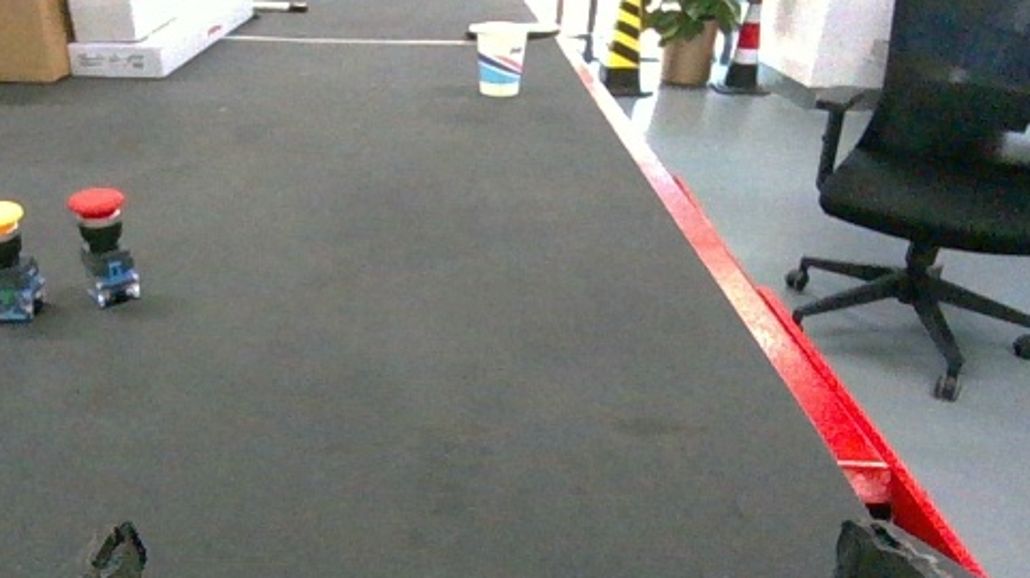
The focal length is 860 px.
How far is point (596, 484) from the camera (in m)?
0.456
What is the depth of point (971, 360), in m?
2.109
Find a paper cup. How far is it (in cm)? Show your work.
Location: (500, 39)
Edges: (501, 24), (501, 95)
Span in the image = 95 − 24 = 71 px
Actual span ≈ 9.0 cm
Depth = focal length × actual span / span in the image = 860 × 9.0 / 71 = 109.0 cm
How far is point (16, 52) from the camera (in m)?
1.160
